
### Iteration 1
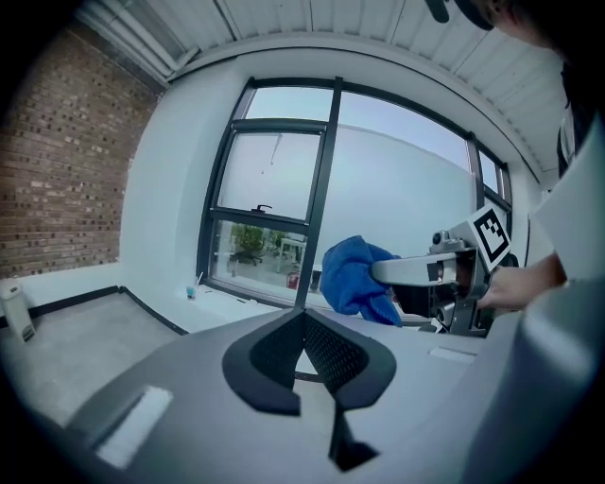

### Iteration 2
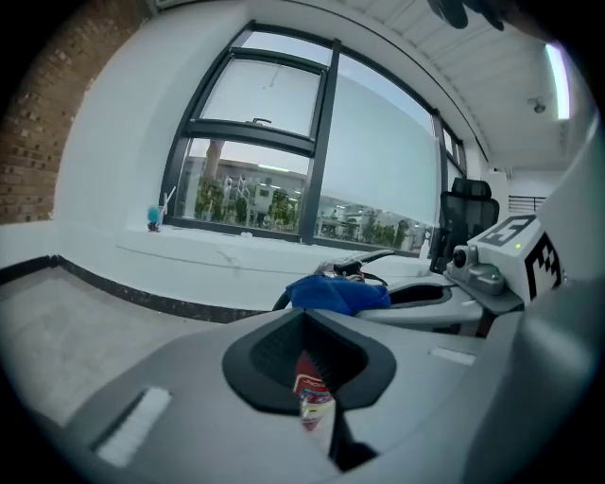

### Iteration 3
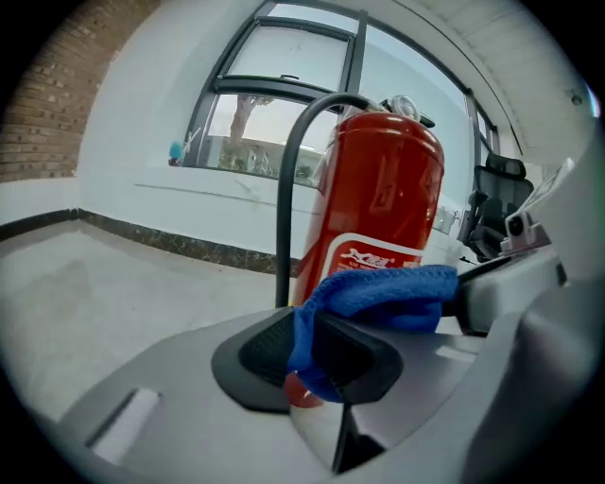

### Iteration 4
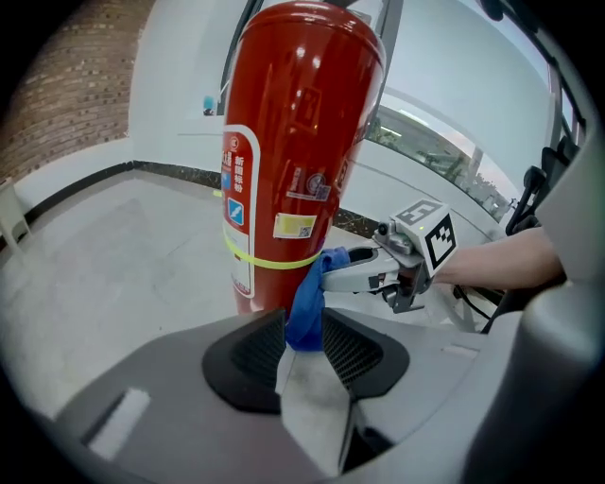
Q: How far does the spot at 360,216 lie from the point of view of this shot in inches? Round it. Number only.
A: 24
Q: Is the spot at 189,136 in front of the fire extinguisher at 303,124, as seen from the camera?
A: no
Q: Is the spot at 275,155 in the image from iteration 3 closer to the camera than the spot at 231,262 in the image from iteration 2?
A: no
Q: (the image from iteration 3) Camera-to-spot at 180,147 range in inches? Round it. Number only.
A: 18
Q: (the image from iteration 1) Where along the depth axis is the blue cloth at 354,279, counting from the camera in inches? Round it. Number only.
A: 6
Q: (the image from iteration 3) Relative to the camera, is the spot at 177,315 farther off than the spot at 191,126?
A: no
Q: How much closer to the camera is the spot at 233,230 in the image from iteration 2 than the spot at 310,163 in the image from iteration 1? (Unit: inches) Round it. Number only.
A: 9
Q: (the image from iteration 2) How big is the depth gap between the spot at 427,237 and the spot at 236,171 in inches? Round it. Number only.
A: 15
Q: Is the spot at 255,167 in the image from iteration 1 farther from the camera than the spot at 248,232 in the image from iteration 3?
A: yes
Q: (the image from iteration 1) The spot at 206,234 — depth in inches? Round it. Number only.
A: 44
